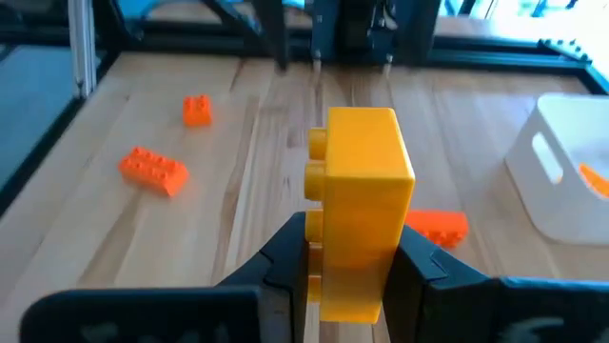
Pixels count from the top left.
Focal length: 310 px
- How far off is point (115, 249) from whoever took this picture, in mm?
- 285 mm
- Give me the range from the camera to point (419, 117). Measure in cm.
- 41.4 cm
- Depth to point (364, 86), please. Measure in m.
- 0.452 m
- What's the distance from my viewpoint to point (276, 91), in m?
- 0.436 m
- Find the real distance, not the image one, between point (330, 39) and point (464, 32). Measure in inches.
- 10.1 in
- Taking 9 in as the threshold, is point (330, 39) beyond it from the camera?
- yep
